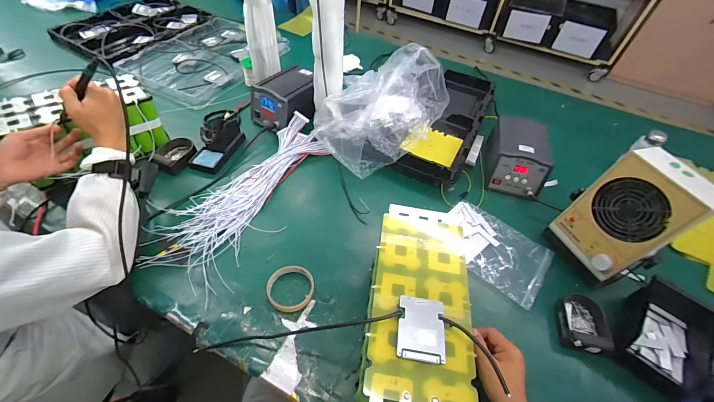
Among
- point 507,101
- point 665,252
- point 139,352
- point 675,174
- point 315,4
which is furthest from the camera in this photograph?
point 507,101

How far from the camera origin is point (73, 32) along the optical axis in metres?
1.117

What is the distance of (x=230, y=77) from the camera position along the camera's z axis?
39.77 inches

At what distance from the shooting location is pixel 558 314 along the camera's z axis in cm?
59.3

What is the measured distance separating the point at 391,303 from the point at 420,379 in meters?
0.096

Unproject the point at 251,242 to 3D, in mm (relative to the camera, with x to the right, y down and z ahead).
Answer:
(-213, 83, 639)

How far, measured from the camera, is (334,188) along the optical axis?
2.759ft

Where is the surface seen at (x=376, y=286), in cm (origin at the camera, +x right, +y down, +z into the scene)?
(2.9, 12.4, 46.0)

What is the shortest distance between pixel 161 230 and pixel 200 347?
256mm

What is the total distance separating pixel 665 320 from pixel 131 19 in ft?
5.837

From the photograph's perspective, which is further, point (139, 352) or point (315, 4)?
point (139, 352)

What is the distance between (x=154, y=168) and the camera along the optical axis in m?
0.628

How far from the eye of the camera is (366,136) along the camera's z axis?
0.735 meters

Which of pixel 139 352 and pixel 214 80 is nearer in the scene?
pixel 139 352

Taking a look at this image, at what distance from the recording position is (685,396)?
0.506 metres

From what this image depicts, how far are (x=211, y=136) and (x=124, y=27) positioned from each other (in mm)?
801

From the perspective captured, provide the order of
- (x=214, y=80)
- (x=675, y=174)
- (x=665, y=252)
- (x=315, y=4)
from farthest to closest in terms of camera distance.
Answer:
(x=214, y=80)
(x=665, y=252)
(x=315, y=4)
(x=675, y=174)

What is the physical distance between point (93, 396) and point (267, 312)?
0.965m

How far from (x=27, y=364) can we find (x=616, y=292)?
119.0 cm

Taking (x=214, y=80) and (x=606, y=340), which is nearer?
(x=606, y=340)

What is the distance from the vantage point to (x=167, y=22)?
3.947ft

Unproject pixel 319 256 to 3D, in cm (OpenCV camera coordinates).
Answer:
(-7.8, 11.5, 65.4)

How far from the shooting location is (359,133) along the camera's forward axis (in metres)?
0.739
